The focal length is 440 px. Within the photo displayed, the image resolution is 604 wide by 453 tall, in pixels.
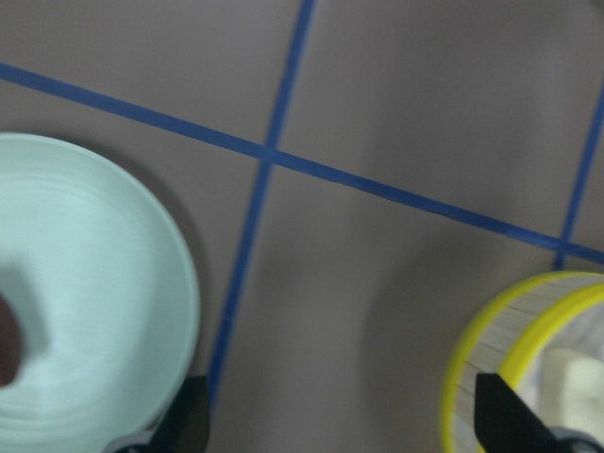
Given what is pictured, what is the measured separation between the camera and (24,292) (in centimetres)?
27.5

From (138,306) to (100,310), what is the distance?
0.02 m

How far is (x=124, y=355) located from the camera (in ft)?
0.94

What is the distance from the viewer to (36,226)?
27.6 centimetres

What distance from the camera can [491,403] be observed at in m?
0.13

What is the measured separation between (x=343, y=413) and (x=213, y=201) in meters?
0.18

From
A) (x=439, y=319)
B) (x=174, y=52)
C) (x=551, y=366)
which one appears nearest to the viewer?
(x=551, y=366)

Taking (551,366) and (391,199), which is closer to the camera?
(551,366)

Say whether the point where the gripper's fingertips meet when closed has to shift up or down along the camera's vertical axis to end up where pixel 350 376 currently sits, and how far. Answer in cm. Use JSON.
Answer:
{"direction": "down", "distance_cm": 5.1}

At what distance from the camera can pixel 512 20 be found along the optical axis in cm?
33.6

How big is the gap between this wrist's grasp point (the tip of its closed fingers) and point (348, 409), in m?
0.18

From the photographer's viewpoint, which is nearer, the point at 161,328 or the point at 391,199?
the point at 161,328

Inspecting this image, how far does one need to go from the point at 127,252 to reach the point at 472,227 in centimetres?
24.9

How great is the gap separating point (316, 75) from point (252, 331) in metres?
0.19

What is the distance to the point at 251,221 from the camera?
0.995 ft

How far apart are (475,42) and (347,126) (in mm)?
121

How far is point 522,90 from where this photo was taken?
33.9 cm

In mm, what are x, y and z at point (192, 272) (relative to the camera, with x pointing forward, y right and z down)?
(280, -72, 30)

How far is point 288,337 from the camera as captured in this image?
1.014 ft

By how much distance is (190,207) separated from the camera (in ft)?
0.97

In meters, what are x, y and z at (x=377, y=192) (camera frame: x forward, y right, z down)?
(0.319, 0.052, -0.025)

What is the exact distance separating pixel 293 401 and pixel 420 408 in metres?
0.10

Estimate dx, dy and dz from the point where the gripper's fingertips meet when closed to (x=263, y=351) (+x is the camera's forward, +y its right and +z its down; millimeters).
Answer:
(146, -42, 30)

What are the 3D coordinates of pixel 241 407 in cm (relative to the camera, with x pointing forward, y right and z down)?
(30.4, -4.5, 12.6)

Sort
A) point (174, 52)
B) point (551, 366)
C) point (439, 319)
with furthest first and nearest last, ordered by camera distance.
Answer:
point (439, 319)
point (174, 52)
point (551, 366)

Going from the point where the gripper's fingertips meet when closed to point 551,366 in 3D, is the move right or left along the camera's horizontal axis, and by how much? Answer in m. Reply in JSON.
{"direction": "right", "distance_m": 0.139}

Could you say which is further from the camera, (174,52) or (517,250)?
(517,250)
